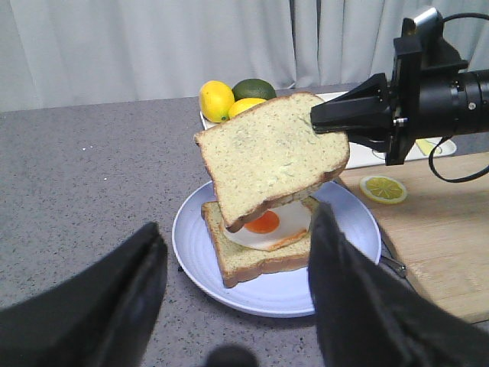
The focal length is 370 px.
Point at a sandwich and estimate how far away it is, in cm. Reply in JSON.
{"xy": [265, 158], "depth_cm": 35.6}
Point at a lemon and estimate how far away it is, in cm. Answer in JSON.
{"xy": [386, 190], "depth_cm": 49.2}
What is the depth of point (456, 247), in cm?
41.1
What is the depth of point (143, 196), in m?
0.504
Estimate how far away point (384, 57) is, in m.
0.859
